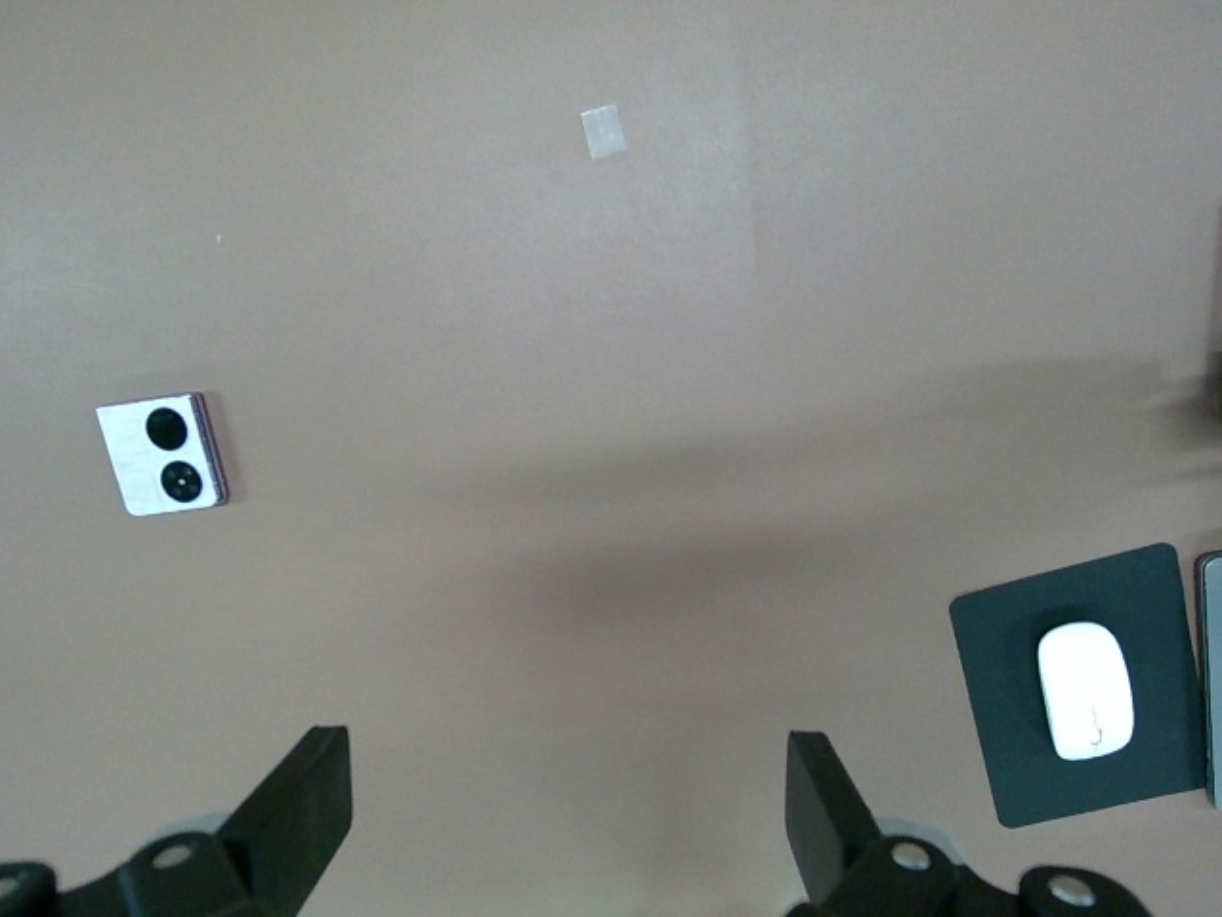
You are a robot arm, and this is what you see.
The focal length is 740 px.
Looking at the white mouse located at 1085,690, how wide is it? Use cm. 6.0 centimeters
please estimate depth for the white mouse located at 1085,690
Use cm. 53.0 centimeters
